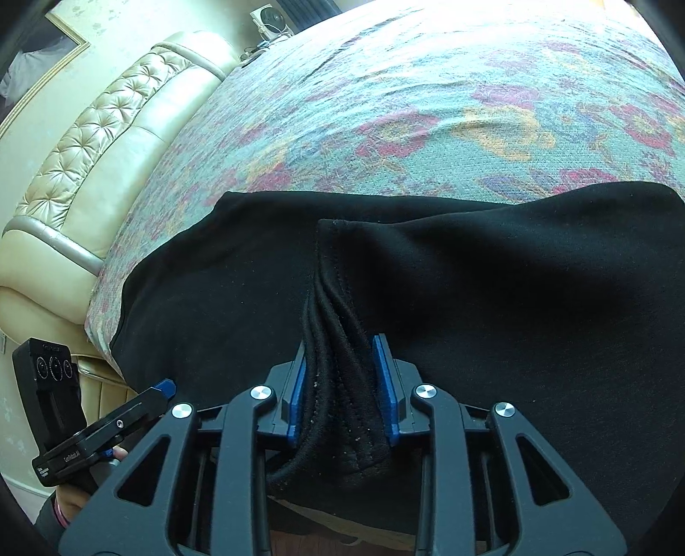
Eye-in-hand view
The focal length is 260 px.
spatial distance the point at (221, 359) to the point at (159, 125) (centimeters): 134.0
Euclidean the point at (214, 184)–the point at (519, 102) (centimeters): 39.7
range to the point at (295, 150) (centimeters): 26.3
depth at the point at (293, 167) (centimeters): 25.1
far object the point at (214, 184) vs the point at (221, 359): point at (214, 184)
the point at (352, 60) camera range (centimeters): 33.0
